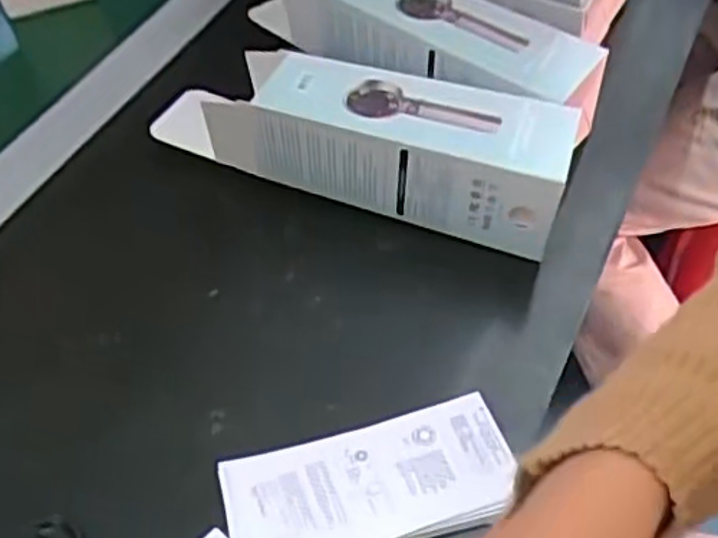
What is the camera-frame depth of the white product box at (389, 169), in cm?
44.4
